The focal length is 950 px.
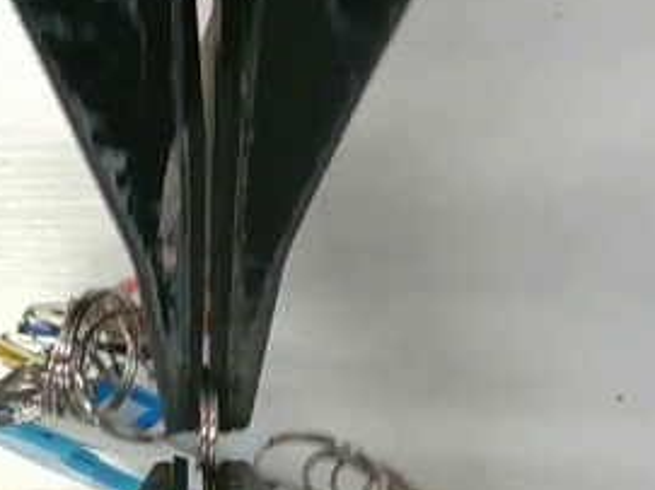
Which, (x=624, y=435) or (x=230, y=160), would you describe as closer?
(x=230, y=160)

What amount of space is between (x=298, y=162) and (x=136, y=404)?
168mm

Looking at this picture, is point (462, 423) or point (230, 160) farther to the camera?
point (462, 423)

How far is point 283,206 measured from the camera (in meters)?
0.11

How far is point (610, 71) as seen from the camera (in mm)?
296

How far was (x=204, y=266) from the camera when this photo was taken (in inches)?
4.84

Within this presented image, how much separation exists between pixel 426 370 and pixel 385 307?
0.02 m

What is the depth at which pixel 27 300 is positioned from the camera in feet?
0.92

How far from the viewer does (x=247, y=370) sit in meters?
0.13

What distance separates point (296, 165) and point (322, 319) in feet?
0.60

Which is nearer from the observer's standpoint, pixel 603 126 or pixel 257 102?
pixel 257 102

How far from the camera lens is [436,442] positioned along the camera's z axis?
293 millimetres

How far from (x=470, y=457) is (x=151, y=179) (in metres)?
0.21

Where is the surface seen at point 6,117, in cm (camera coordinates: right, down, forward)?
(-9.6, -3.8, 28.0)

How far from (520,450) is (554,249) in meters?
0.06

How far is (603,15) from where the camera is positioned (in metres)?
0.29

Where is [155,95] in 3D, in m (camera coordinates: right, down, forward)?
(-0.018, -0.015, 0.100)

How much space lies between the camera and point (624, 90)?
0.30 meters

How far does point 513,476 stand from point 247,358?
186mm

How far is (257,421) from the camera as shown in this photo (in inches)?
11.31

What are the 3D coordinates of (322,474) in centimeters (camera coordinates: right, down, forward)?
(-0.1, 7.1, 28.9)
